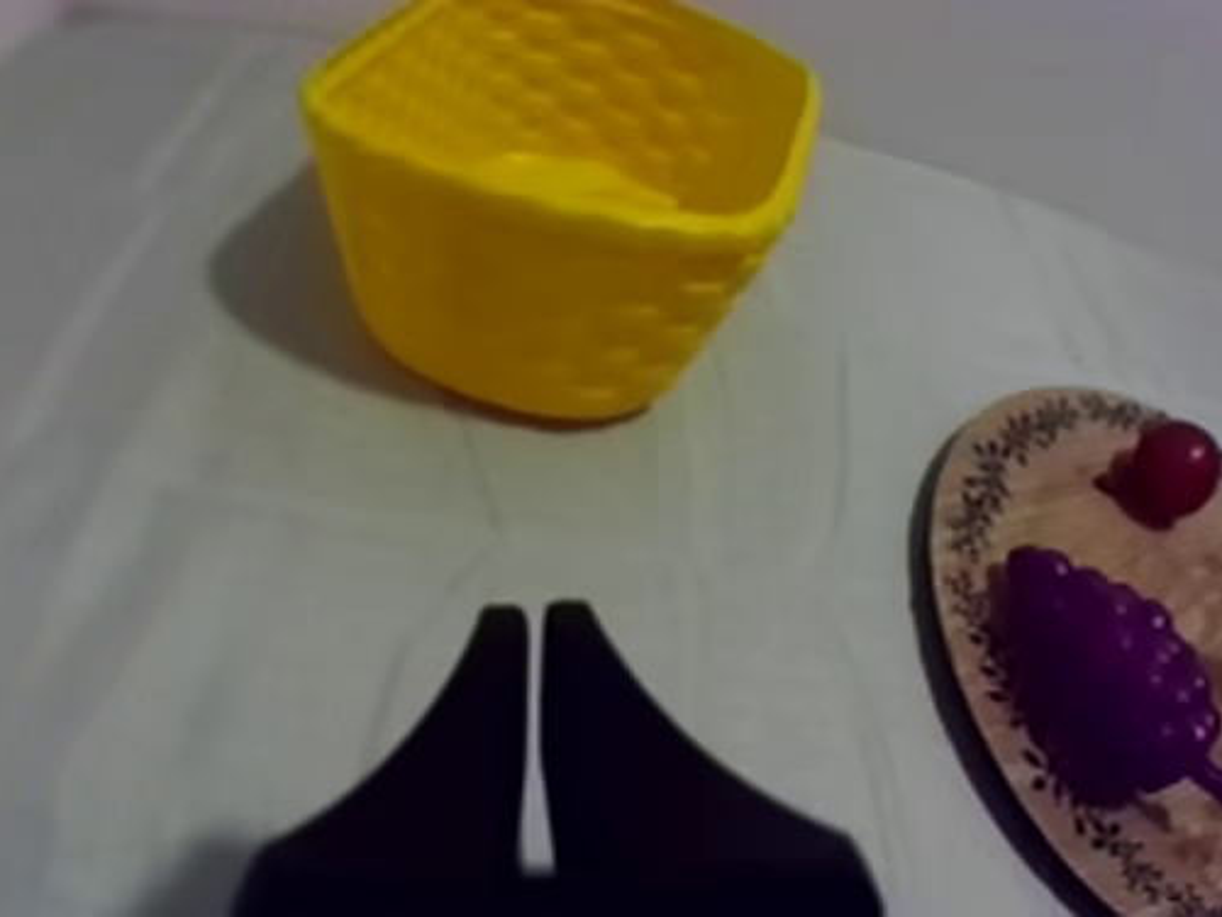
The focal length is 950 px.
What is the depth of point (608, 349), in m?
0.348
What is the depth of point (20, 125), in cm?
50.3
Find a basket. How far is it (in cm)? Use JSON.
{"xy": [559, 267], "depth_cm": 31.1}
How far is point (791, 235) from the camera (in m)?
0.536
